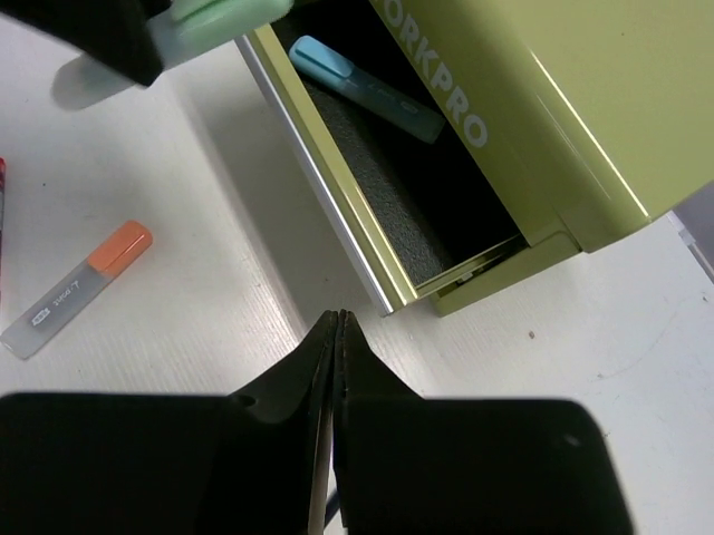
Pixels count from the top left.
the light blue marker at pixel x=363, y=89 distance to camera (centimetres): 30
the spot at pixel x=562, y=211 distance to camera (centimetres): 20
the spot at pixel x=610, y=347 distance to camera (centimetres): 40
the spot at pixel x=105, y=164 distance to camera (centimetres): 35
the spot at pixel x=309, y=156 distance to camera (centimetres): 23
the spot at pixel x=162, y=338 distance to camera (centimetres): 32
